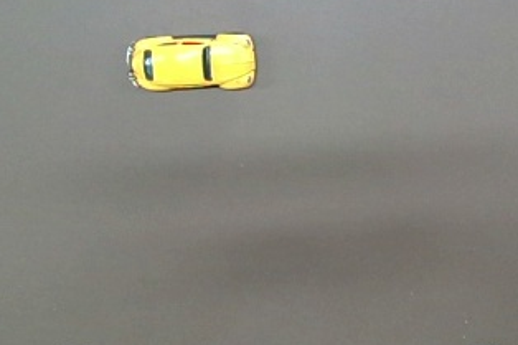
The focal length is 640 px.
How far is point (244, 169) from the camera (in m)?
0.587
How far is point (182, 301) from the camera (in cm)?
60.9
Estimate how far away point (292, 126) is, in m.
0.581
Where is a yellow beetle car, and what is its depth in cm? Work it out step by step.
Pixel: (193, 60)
Edges: (127, 61), (254, 61)
Size in pixels = 254 - 127 = 127 px
Real size ≈ 10.9 cm
Depth = focal length * real size / size in pixels = 640 * 10.9 / 127 = 54.9 cm
